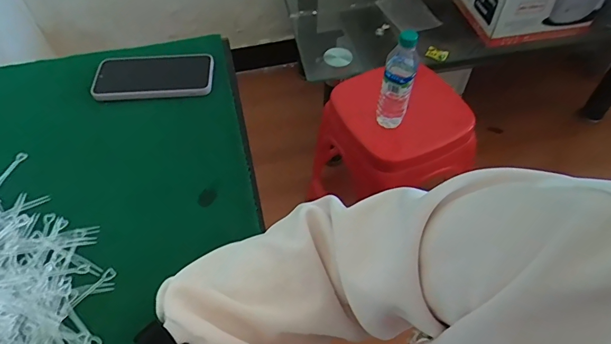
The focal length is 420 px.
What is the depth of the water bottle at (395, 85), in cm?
87.7
